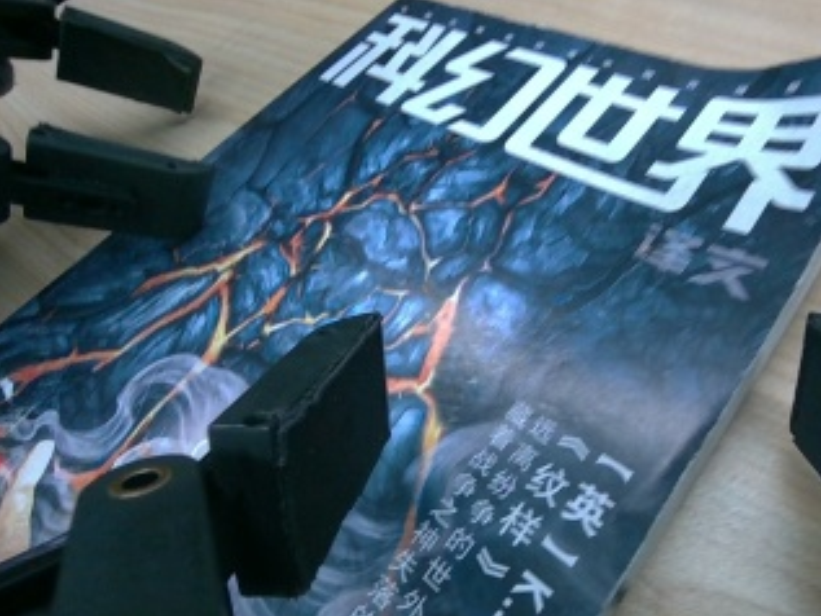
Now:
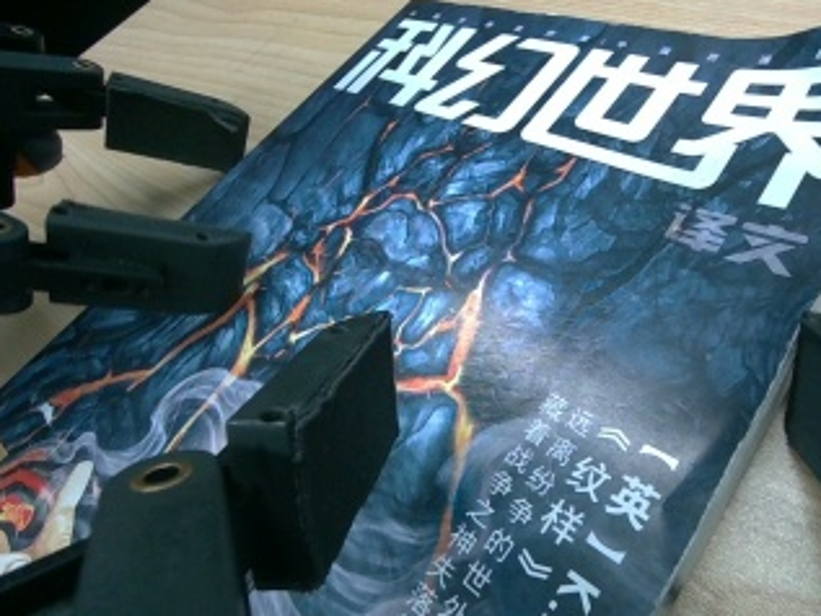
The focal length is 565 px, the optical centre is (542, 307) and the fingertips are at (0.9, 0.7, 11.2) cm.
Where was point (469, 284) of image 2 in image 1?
[446, 291]
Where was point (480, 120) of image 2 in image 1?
[465, 127]
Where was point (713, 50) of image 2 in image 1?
[693, 77]
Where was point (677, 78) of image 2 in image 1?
[657, 103]
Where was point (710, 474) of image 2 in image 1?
[661, 487]
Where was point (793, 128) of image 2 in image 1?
[761, 157]
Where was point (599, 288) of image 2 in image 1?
[569, 302]
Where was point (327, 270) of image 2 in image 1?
[304, 263]
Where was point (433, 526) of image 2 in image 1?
[398, 523]
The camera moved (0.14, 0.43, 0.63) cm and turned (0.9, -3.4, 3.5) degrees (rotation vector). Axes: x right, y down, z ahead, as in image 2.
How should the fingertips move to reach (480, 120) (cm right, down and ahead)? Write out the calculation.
Match in image 1: (465, 127)
Lens distortion: small
Corrected for the turn = (465, 127) rotated by (-0.9, 3.4, -3.5) degrees = (489, 142)
Disparity in y = 142 - 120 = 22 px
Pixels from centre = 142 - 307 = -165 px
Depth = (focal length · move down - pixels from centre · move ahead) / disparity = (565 · 0.43 - (-165) · 0.63) / 22 = (242.95 - (-103.95)) / 22 = 346.9 / 22 = 15.8 cm
Right of the camera = (x - centre x) · depth / focal length = (480 - 542) · 15.8 / 565 = -1.7 cm
Down from the camera = (y - centre y) · depth / focal length = (120 - 307) · 15.8 / 565 = -5.2 cm
Offset = (right, down, depth) - fingertips = (-1.7, -5.2, 15.8) - (0.9, 0.7, 11.2) = (-2.6, -5.9, 4.6) cm
Is that point where the fingertips would close? no
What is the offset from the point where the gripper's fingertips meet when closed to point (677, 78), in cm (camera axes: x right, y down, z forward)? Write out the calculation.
Match in image 1: (657, 103)
Lens distortion: small
Corrected for the turn = (657, 103) rotated by (-0.9, 3.4, -3.5) degrees = (679, 103)
Disparity in y = 103 - 78 = 25 px
Pixels from centre = 103 - 307 = -204 px
Depth = (focal length · move down - pixels from centre · move ahead) / disparity = (565 · 0.43 - (-204) · 0.63) / 25 = (242.95 - (-128.52)) / 25 = 371.47 / 25 = 14.9 cm
Right of the camera = (x - centre x) · depth / focal length = (677 - 542) · 14.9 / 565 = 3.6 cm
Down from the camera = (y - centre y) · depth / focal length = (78 - 307) · 14.9 / 565 = -6.0 cm
Offset = (right, down, depth) - fingertips = (3.6, -6.0, 14.9) - (0.9, 0.7, 11.2) = (2.7, -6.7, 3.7) cm
Is that point where the fingertips would close? no
